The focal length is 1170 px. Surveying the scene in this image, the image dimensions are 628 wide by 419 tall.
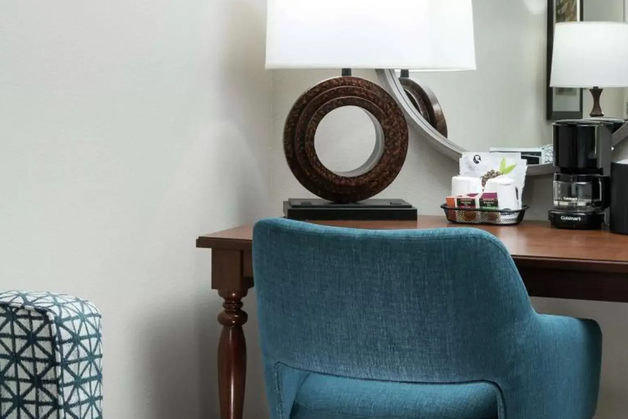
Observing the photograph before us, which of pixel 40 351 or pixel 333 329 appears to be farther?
pixel 333 329

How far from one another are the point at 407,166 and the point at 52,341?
156cm

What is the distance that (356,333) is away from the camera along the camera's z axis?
1.83 meters

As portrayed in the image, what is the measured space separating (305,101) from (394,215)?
31 centimetres

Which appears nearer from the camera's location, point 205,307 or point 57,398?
point 57,398

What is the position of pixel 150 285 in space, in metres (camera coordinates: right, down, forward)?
(-0.35, 0.16, 2.46)

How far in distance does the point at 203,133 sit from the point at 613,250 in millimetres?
999

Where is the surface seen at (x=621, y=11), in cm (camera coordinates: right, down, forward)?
(68, -44, 262)

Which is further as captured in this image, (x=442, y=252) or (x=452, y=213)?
(x=452, y=213)

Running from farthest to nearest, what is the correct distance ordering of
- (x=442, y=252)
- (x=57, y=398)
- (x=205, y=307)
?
(x=205, y=307)
(x=442, y=252)
(x=57, y=398)

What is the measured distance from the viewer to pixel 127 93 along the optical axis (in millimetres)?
2347

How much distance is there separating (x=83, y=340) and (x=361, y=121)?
154 cm

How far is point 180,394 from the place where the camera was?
259 cm

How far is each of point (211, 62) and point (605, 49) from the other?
0.89 metres

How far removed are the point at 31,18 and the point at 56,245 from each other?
0.41 m

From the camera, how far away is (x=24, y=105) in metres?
2.05

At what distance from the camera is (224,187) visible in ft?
9.05

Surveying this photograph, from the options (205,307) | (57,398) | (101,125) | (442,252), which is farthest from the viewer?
(205,307)

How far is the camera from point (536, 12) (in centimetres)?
269

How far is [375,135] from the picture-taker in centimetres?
287

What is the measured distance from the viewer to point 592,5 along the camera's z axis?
2649 mm

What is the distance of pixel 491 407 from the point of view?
1.92 meters

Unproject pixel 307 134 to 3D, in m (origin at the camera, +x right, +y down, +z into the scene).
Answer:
(-0.01, -0.16, 2.55)
